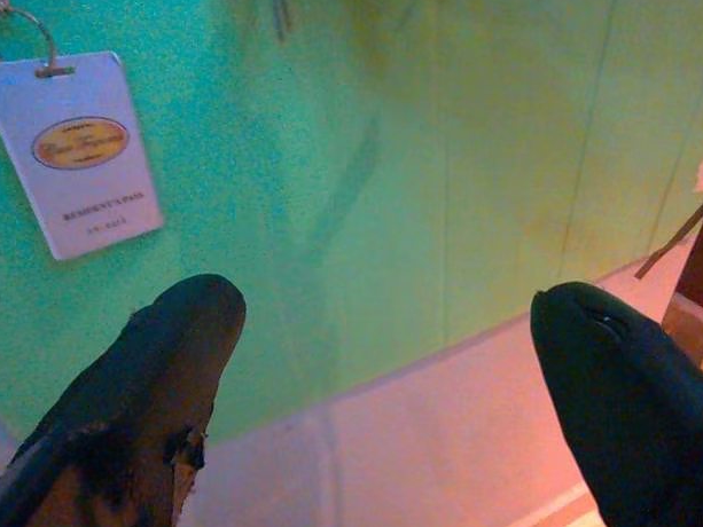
Looking through the camera, point x=281, y=249 is about 28.8 cm away.
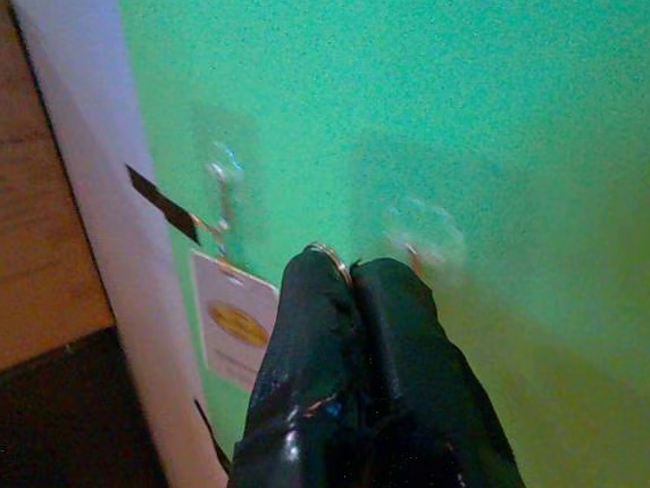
Looking through the camera, point x=232, y=11 is about 15.6 cm away.
